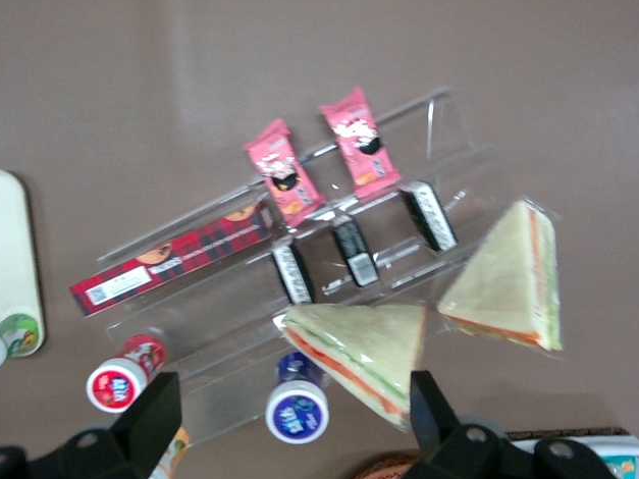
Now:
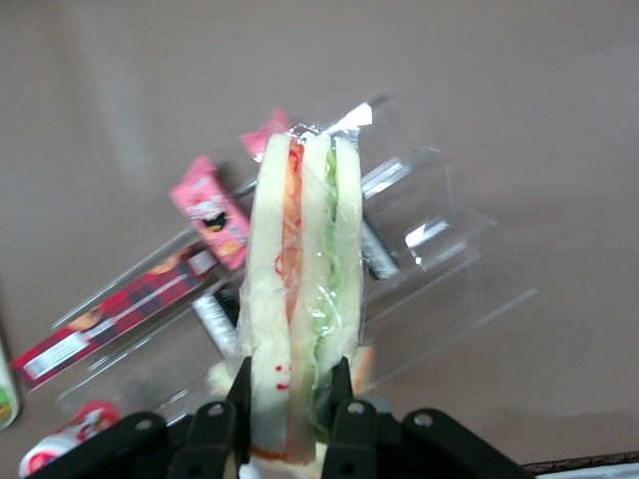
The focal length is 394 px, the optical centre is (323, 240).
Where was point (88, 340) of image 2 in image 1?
[154, 275]
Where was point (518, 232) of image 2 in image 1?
hidden
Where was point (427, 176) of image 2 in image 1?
[470, 170]
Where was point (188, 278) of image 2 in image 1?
[259, 229]
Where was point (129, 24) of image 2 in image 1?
out of view
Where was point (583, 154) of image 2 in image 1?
[601, 172]
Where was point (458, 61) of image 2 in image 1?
[513, 73]
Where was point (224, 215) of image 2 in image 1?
[295, 176]
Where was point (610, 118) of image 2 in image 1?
[628, 145]
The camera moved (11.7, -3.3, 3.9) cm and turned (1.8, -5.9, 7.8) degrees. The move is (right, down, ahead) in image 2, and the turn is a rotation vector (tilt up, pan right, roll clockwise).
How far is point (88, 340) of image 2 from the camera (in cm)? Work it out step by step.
Match in image 1: (154, 275)
Lens distortion: small
With the camera's turn undone = (154, 275) rotated by (-1.8, 5.9, -7.8) degrees = (206, 305)
Shift in x = 206 − 88 = 118 px
Pixels from centre = 206 − 323 = -117 px
Depth = (focal length × move right − pixels from centre × move ahead) / shift = (394 × 11.7 − (-117) × 3.9) / 118 = (4609.8 − (-456.3)) / 118 = 5066.1 / 118 = 42.9 cm
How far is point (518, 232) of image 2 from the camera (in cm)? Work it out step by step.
Match in image 1: hidden, so can't triangulate
Estimated depth ≈ 49.2 cm
